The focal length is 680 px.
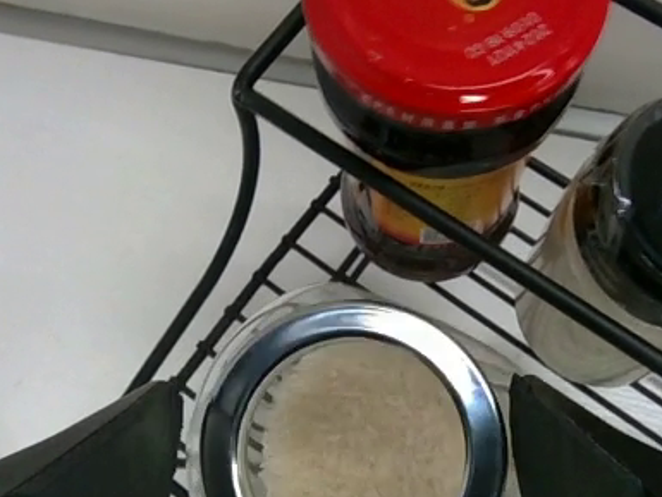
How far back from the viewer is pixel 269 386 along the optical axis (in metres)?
0.152

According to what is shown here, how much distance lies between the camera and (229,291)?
418 mm

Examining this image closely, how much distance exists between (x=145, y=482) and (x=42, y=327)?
330mm

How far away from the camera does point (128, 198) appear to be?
0.445 metres

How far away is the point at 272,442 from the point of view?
0.150 metres

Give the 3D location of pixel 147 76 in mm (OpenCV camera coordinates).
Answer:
(-123, -115, 474)

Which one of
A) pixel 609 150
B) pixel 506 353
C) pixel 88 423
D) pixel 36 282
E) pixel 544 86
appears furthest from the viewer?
pixel 36 282

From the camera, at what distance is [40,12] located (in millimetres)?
505

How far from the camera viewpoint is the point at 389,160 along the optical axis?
16.5 cm

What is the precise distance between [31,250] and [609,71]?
377 mm

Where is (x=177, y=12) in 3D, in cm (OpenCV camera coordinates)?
(-10.1, -15.6, 47.2)

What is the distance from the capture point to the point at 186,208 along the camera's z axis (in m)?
0.438

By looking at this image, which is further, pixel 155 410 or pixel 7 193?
pixel 7 193

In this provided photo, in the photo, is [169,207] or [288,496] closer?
[288,496]

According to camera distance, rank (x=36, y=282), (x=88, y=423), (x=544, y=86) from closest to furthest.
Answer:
(x=88, y=423)
(x=544, y=86)
(x=36, y=282)

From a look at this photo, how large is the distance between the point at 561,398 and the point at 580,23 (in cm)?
7.5

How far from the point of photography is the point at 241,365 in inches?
6.01

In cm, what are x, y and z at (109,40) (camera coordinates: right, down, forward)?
(-15.3, -14.3, 49.1)

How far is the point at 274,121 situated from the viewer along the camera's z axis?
0.173 metres

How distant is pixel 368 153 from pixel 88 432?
0.300ft

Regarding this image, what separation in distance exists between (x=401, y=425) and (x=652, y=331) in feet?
0.217

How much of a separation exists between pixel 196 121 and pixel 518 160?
0.324m

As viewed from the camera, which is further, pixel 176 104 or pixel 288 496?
pixel 176 104
